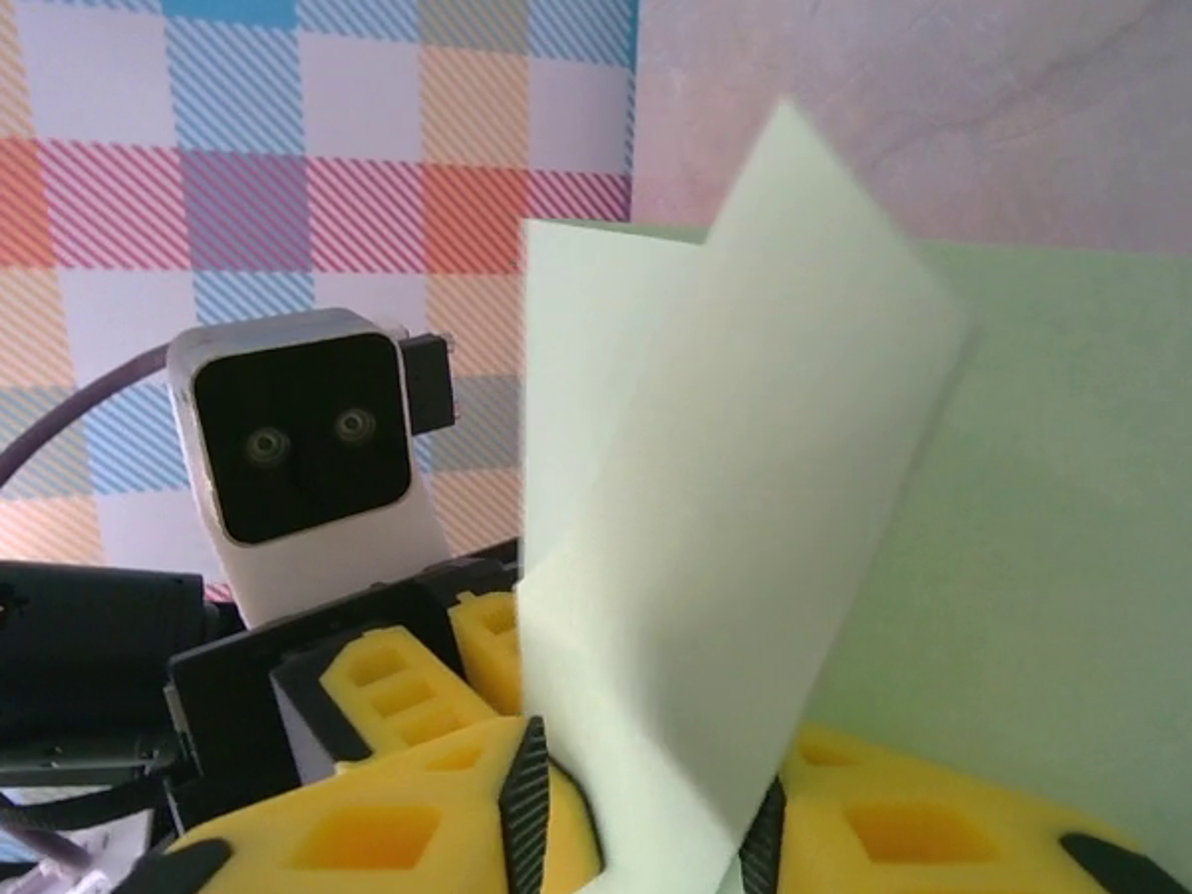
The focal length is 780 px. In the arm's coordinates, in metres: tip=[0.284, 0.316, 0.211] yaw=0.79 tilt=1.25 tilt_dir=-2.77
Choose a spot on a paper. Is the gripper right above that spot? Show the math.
Paper: at (686, 604)
Going straight down, the gripper lands at: (638, 754)
Offset right in the picture ≈ 0.012 m
Offset up in the picture ≈ 0.020 m
Picture right, in the arm's axes = (cos(yaw), sin(yaw)) = (cos(0.79), sin(0.79)) = (0.704, 0.710)
Picture up, in the arm's axes = (-sin(yaw), cos(yaw)) = (-0.710, 0.704)
Move = offset right × picture right + offset up × picture up = 0.012 × (0.704, 0.710) + 0.020 × (-0.710, 0.704) = (-0.006, 0.023) m
Goal = tip + move = (0.284, 0.316) + (-0.006, 0.023) = (0.278, 0.339) m
Distance to move = √((-0.006)² + 0.023²) = 0.024 m
Lined up (within 0.02 m)? 0.024 ≥ 0.02, so no
